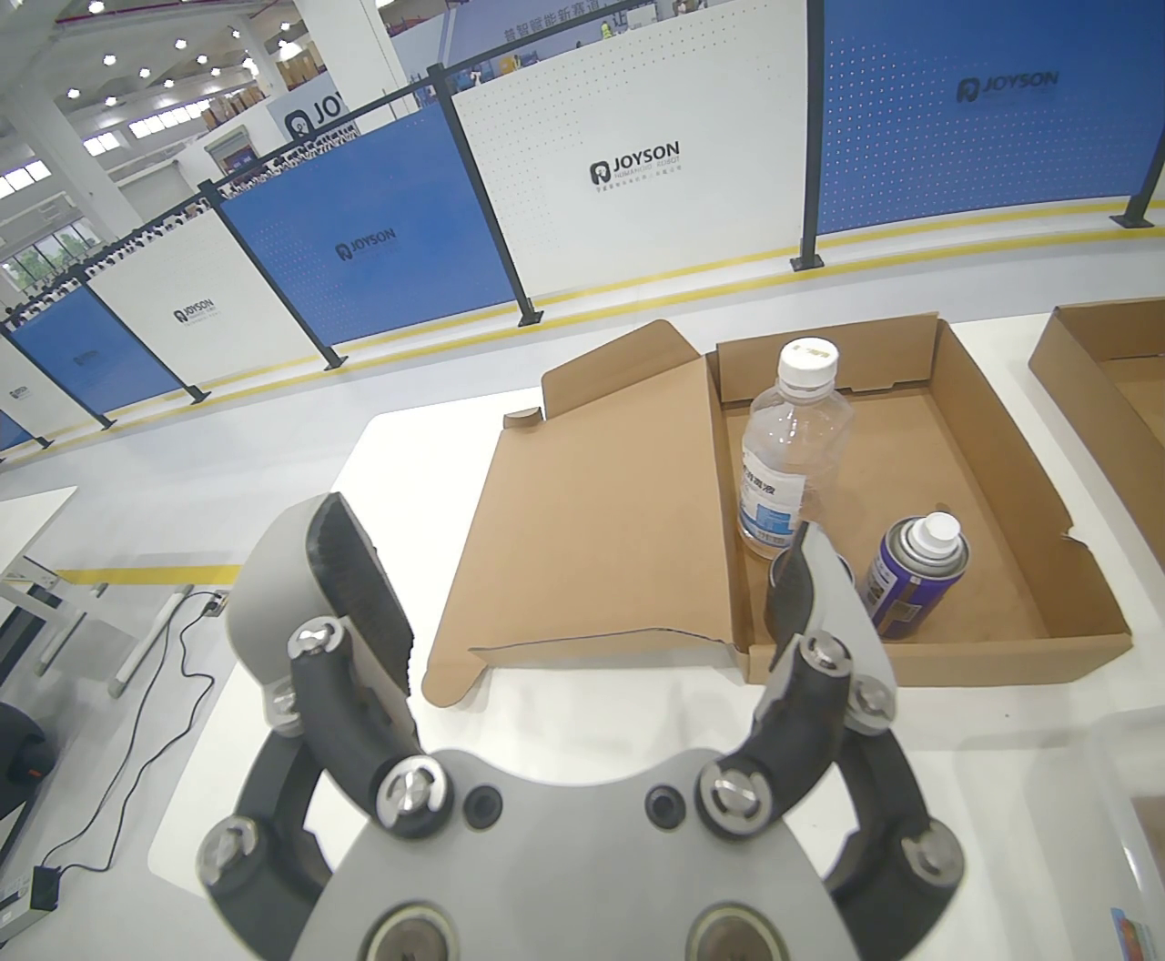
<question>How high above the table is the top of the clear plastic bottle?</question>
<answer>Its top is 18.5cm up.</answer>
